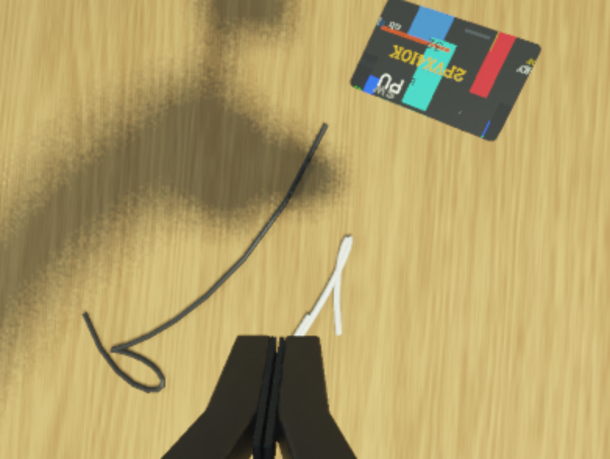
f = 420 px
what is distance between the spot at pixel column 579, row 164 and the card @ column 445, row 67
3.3 inches
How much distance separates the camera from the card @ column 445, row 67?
8.7 inches
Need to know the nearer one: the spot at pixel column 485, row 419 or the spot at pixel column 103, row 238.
The spot at pixel column 485, row 419
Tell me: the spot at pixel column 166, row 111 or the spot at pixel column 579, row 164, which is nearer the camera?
The spot at pixel column 579, row 164
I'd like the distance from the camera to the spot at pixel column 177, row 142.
10.5 inches
